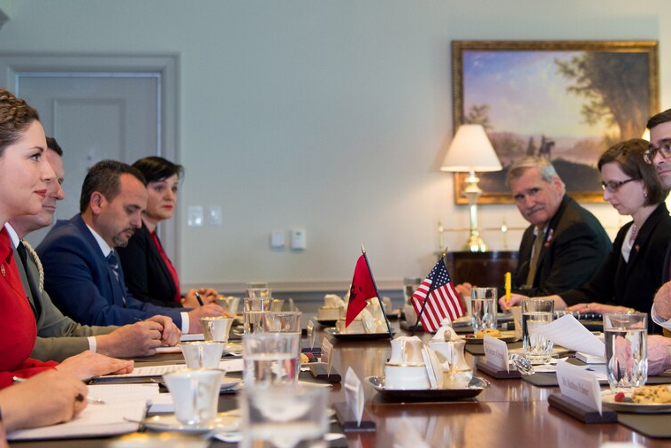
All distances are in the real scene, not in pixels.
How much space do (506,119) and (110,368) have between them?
467 centimetres

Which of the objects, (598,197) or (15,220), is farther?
(598,197)

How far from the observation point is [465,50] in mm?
6509

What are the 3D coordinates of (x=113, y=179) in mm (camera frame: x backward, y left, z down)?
(-4162, 926, -187)

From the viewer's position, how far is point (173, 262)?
641cm

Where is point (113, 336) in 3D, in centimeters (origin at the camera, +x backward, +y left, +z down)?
(-273, 61, 31)

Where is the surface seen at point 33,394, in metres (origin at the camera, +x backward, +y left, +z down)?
(-1.54, 0.46, 0.26)

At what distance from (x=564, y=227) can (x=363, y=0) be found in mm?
2340

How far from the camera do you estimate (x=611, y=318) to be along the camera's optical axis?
1.86 m

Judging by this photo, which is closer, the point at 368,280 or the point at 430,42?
the point at 368,280

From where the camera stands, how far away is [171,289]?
513 cm

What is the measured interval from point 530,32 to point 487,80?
455 millimetres

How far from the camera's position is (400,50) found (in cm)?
654

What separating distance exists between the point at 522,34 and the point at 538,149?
0.78 metres

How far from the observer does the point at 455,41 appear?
6.52 metres

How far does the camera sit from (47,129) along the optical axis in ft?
21.7

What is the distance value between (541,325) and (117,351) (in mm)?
1160

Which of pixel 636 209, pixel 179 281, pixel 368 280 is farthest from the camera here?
pixel 179 281

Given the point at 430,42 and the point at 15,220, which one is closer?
the point at 15,220

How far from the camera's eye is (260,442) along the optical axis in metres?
0.88

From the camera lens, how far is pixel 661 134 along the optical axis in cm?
365

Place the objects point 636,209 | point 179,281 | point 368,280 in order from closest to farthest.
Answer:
point 368,280, point 636,209, point 179,281

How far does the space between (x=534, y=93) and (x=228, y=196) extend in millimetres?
2143
